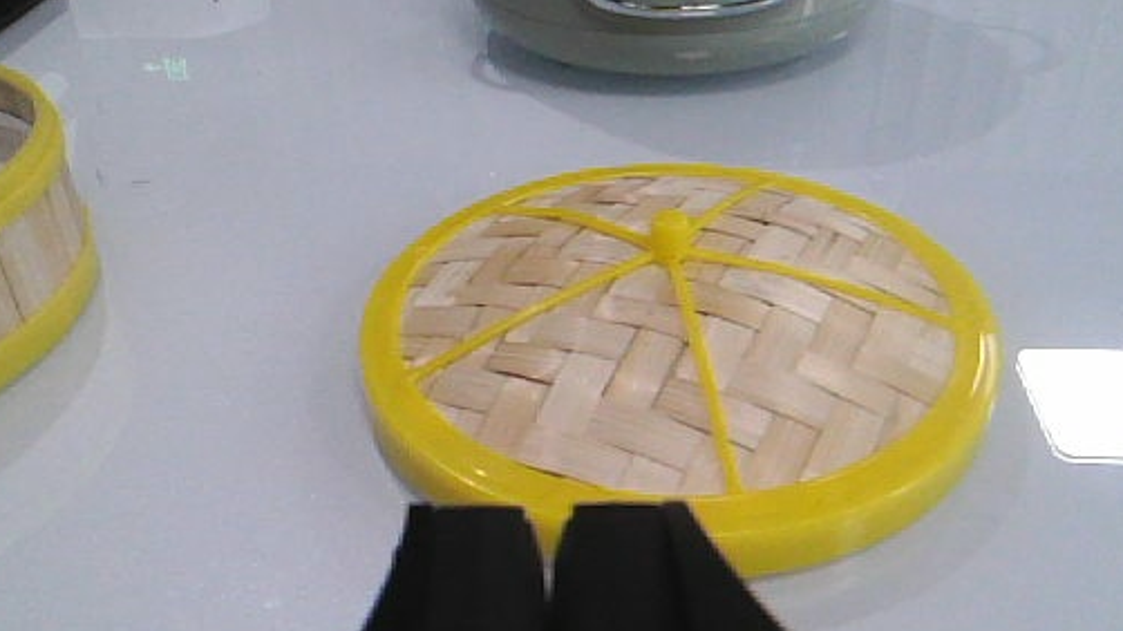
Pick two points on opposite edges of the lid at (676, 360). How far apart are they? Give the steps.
True span: about 20.9 cm
Opposite edges: (364, 316), (989, 406)
Span in the image = sqrt((989 - 364)^2 + (406 - 316)^2) = 631 px
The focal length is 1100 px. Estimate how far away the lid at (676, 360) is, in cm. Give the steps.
Depth = focal length * true span / span in the image = 1100 * 20.9 / 631 = 36.4 cm
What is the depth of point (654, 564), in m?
0.10
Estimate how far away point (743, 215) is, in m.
0.41
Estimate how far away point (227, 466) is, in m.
0.36
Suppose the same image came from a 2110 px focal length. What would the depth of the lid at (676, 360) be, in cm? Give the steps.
Depth = focal length * true span / span in the image = 2110 * 20.9 / 631 = 69.9 cm
